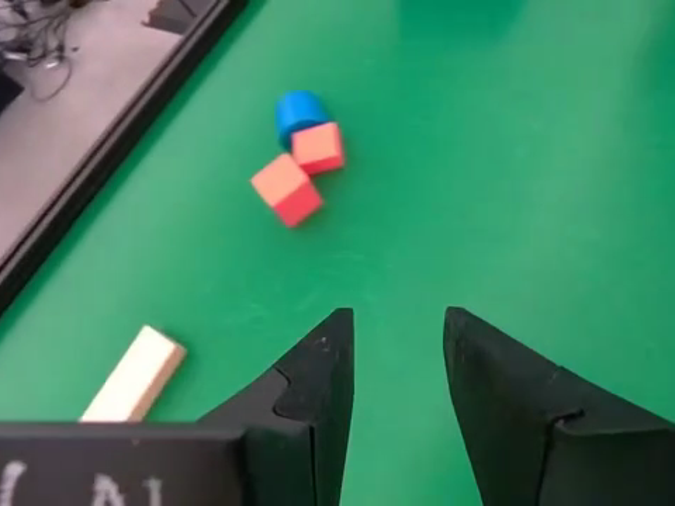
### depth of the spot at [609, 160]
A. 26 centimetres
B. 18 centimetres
A

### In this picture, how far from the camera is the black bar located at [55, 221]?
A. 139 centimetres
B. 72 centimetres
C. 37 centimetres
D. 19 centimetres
C

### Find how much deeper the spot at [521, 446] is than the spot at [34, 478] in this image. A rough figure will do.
3 centimetres

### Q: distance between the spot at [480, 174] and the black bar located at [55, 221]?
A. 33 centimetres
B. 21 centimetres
A

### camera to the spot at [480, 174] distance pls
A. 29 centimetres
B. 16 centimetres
A

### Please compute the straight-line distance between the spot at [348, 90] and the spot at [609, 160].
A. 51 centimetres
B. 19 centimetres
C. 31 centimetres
B

